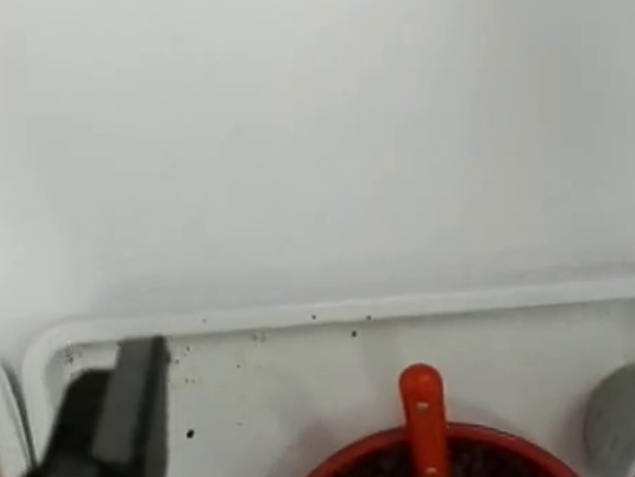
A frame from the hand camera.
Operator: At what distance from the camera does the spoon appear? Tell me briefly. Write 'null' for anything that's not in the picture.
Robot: Roughly 44.1 cm.
